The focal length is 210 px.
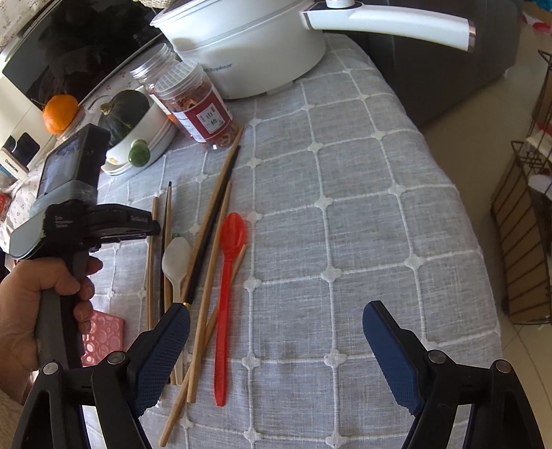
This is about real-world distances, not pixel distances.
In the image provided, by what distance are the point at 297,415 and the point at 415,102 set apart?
23.84 inches

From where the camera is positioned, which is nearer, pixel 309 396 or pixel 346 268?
pixel 309 396

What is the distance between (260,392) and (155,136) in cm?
35.0

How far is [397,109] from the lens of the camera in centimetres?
25.2

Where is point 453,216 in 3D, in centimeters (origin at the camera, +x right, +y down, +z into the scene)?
(15.9, -1.4, 18.9)

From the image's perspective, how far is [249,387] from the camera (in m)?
0.189

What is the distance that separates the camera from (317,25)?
0.243 metres

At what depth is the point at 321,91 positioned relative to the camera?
0.303 meters

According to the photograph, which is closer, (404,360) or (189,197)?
(404,360)

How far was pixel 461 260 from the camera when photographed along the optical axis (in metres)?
0.171

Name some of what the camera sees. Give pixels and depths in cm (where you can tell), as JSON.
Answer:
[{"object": "white pot", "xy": [248, 52], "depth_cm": 26.0}, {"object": "white spoon", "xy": [176, 257], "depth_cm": 26.1}, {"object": "red spoon", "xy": [225, 286], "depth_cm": 23.1}, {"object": "pink basket", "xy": [102, 337], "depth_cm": 22.4}, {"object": "wire rack", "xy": [524, 242]}]

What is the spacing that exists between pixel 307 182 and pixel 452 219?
0.147 m

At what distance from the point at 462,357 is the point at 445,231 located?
0.108 meters

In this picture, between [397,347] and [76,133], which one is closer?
[397,347]

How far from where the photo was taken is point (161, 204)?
12.55 inches

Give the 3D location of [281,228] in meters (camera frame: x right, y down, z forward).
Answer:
(0.004, -0.004, 0.244)

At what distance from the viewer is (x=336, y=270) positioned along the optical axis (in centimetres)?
20.9

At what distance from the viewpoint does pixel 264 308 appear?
21.7 centimetres
